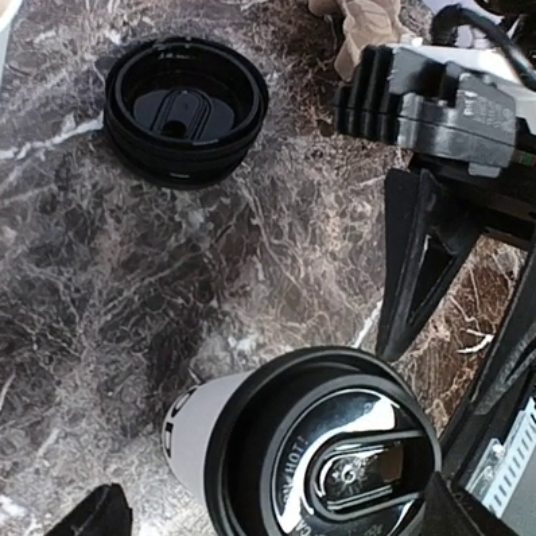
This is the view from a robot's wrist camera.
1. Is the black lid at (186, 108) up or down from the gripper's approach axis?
In gripper coordinates, pointing straight at the black lid at (186, 108) requires the gripper to move up.
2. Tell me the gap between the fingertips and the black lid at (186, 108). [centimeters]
The fingertips are 21.6 cm from the black lid at (186, 108).
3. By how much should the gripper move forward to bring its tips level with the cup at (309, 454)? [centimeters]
About 3.7 cm along the axis.
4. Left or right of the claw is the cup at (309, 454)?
The cup at (309, 454)? right.
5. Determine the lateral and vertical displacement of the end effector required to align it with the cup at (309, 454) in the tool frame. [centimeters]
To line the gripper up with the cup at (309, 454) in its own frame, it should move 1.1 cm to the right and 2.2 cm down.
